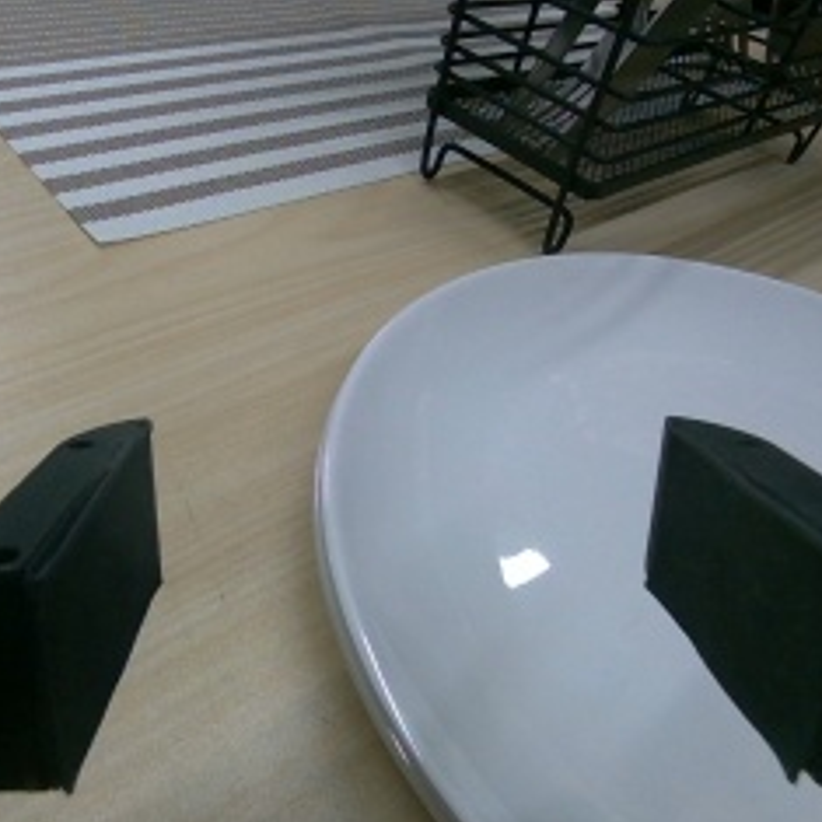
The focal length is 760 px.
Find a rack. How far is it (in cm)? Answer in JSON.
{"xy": [613, 89], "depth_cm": 22.7}
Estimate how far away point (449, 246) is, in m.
0.266
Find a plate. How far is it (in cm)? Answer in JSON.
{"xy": [564, 725], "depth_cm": 14.0}
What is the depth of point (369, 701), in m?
0.122
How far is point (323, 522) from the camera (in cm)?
14.2
